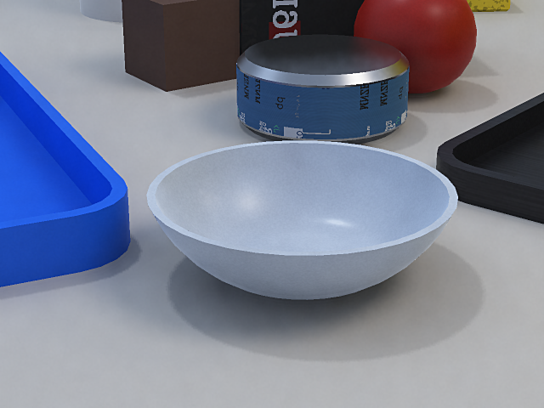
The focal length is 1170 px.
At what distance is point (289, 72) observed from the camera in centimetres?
54.2

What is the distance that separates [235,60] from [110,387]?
333mm

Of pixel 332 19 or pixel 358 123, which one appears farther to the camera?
pixel 332 19

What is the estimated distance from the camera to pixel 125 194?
43.6 centimetres

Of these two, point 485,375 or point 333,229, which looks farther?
point 333,229

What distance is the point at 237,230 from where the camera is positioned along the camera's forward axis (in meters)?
0.444

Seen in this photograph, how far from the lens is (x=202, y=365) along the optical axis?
0.362 m

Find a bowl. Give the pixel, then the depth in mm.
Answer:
[302, 215], 456 mm

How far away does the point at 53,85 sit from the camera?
64.7 cm

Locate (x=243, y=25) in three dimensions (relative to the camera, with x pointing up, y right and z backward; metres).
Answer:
(0.099, -0.016, -0.647)

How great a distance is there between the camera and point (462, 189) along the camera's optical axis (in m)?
0.484

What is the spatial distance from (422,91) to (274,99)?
10.8cm

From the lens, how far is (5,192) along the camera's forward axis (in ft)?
1.605

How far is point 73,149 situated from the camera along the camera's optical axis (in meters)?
0.491

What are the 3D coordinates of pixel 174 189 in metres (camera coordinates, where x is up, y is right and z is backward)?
(0.006, -0.036, -0.432)

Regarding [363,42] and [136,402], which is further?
[363,42]

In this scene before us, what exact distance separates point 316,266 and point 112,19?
1.503 feet

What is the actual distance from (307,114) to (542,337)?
7.77 inches
